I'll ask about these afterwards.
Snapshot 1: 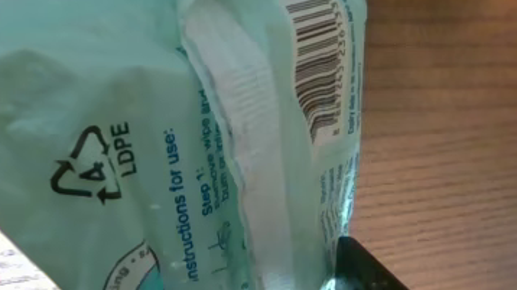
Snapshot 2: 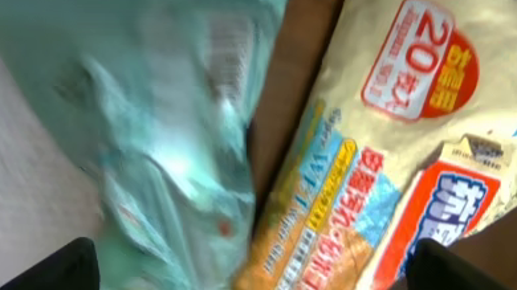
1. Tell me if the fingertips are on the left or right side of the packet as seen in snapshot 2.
left
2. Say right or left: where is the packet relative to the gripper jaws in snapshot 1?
left
